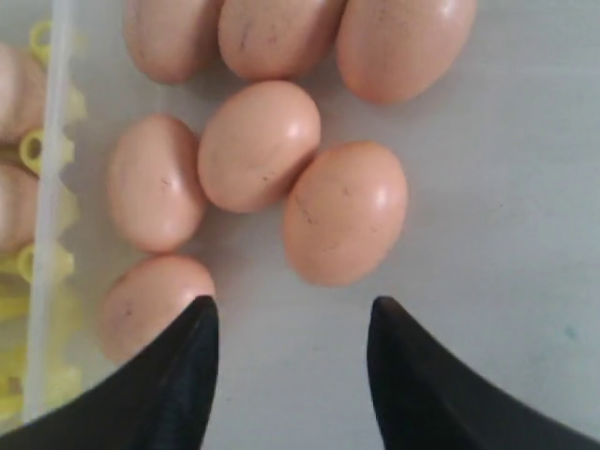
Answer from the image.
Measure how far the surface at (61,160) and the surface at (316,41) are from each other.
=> distance from the surface at (61,160) to the surface at (316,41) is roughly 0.123 m
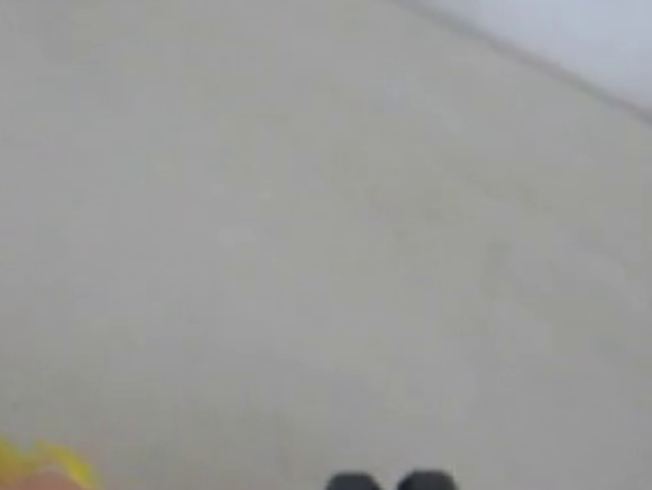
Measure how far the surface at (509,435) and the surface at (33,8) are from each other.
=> distance from the surface at (509,435) to the surface at (33,8) is roughly 0.257 m
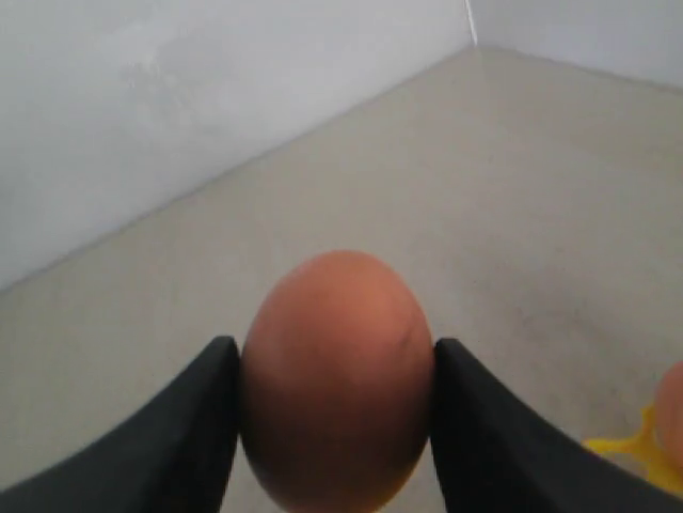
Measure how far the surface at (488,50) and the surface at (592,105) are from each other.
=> distance from the surface at (488,50) to the surface at (592,105) is roughly 0.225 m
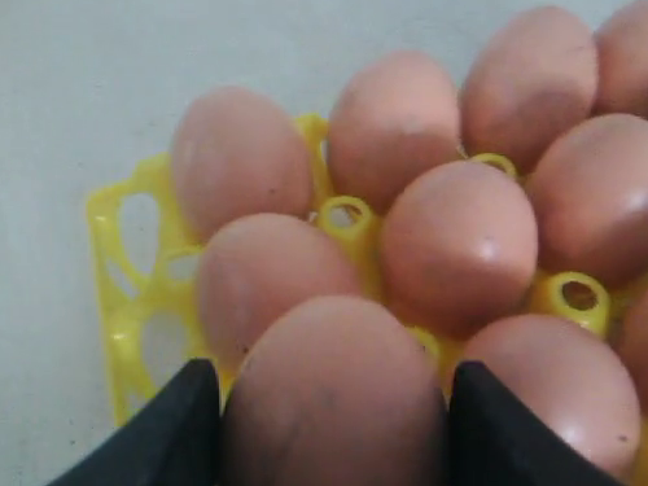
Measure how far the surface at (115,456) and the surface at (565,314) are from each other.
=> distance from the surface at (115,456) to the surface at (565,314) is roughly 0.118 m
